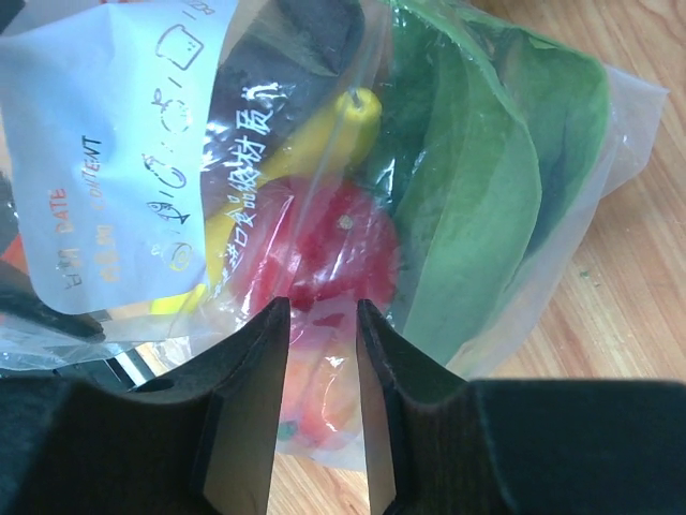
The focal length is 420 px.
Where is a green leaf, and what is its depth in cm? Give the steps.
Location: (467, 209)
Edge pixels: (410, 181), (539, 185)
Apparent size = √((539 − 410)² + (185 − 181)²) = 129 px
Actual size ≈ 4.6 cm
Distance from the camera = focal length × actual size ÷ apparent size = 420 × 4.6 ÷ 129 = 15.0 cm
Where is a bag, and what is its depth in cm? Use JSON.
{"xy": [408, 156], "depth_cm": 15.9}
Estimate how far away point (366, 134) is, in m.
0.151
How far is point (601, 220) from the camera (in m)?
0.210
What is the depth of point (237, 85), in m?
0.136
